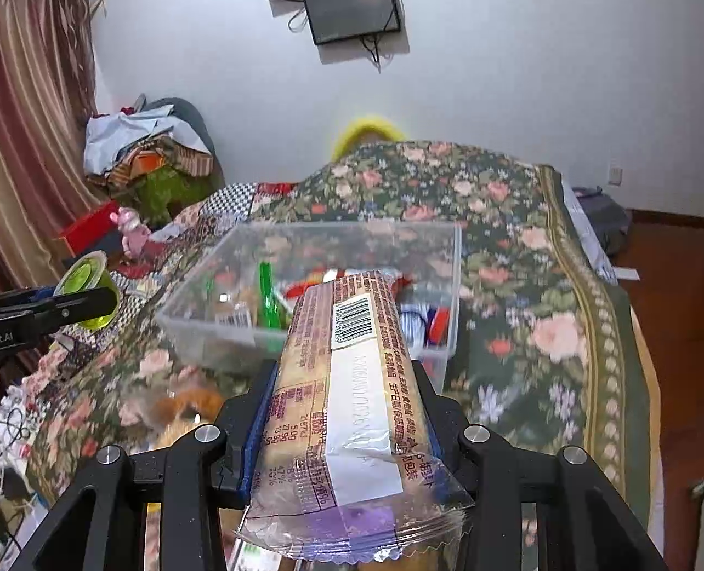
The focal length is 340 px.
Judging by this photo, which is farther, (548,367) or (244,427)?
(548,367)

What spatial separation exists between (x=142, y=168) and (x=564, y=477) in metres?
1.79

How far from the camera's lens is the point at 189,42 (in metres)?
1.32

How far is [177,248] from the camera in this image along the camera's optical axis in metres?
0.99

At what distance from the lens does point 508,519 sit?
0.154 ft

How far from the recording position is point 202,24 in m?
1.25

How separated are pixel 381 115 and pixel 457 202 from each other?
41.63 inches

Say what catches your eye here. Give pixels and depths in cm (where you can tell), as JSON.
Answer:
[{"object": "long brown wrapped biscuit pack", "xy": [348, 379], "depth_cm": 8.9}, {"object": "bin", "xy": [449, 253]}, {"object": "green stick", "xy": [267, 294], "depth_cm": 27.8}]

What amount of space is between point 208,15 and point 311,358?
193.6 centimetres

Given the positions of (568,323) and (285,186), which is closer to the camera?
(568,323)

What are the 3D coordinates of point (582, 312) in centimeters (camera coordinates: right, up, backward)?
(21.3, -2.4, -26.0)

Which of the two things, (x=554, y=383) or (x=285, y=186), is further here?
(x=285, y=186)

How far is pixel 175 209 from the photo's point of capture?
50.82 inches

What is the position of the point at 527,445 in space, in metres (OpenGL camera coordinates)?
(0.129, -0.116, -0.203)

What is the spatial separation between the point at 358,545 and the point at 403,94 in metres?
1.60

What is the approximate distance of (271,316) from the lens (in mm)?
268

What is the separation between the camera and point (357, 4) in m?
1.05

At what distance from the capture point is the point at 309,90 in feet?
4.66
